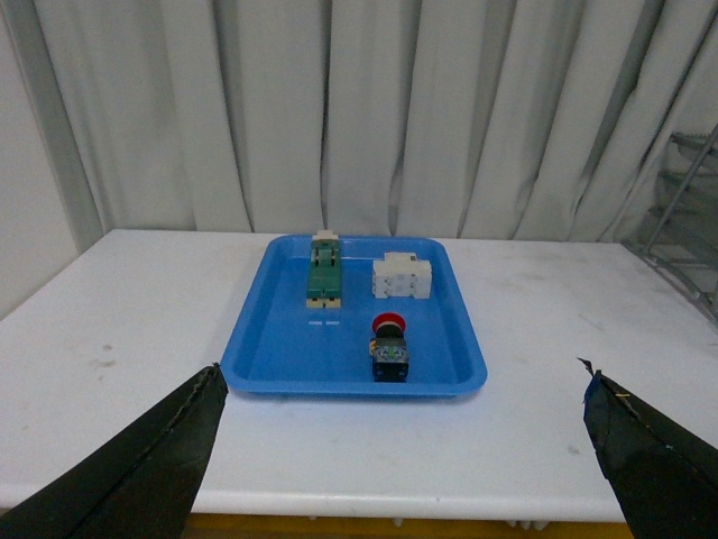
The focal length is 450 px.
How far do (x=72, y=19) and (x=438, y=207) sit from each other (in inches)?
22.09

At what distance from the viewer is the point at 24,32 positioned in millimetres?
563

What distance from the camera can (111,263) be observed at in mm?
666

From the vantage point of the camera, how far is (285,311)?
1.856 ft

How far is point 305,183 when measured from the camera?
694 millimetres

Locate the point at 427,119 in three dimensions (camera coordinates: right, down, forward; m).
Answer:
(0.097, -0.220, 0.629)

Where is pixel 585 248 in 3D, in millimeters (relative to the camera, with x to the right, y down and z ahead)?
(380, -46, 748)

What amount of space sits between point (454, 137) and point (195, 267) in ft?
1.389

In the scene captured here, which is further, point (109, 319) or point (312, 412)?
point (109, 319)

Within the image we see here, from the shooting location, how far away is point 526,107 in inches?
24.63

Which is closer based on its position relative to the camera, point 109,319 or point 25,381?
point 25,381

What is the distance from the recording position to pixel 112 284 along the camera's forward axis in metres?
0.616

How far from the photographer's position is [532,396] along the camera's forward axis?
45.1cm

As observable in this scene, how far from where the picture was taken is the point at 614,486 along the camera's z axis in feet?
0.295

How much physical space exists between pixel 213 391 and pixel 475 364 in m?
0.386

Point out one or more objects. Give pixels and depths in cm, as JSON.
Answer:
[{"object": "button", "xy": [388, 347], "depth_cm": 44.9}]

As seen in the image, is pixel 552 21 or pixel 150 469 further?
pixel 552 21

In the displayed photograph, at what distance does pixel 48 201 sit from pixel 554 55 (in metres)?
0.722
